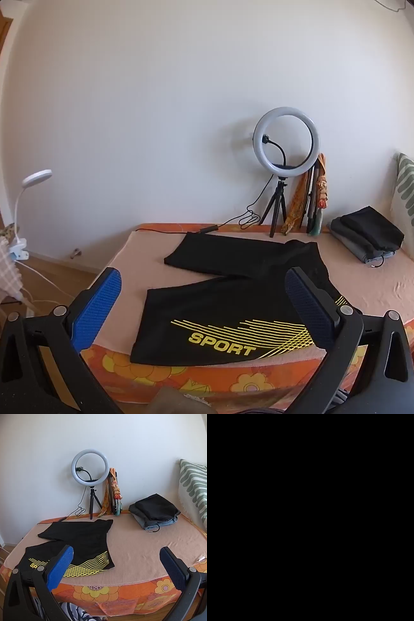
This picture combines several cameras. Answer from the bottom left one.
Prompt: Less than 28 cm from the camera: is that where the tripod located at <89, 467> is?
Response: no

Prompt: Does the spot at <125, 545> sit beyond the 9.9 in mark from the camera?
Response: yes

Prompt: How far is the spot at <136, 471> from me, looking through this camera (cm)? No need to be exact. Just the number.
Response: 68

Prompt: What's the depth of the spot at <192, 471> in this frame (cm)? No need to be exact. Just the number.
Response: 50

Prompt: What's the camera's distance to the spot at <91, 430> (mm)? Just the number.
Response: 553

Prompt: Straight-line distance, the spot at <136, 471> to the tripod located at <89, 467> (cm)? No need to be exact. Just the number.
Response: 34

